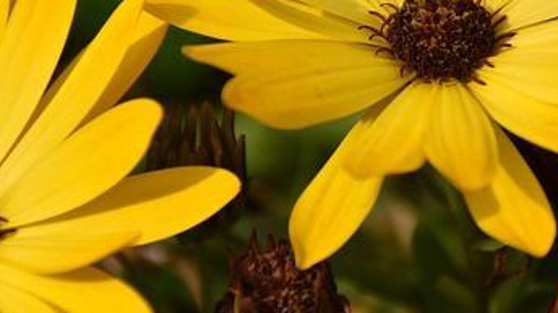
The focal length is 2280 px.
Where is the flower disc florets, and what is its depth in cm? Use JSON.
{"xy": [442, 34], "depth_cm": 23.8}
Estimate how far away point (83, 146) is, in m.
0.223
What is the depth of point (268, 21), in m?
0.230
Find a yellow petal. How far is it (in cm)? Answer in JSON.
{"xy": [25, 54], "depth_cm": 23.3}
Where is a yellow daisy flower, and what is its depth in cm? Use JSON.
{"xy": [443, 0], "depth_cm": 24.5}
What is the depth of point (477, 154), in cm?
21.4
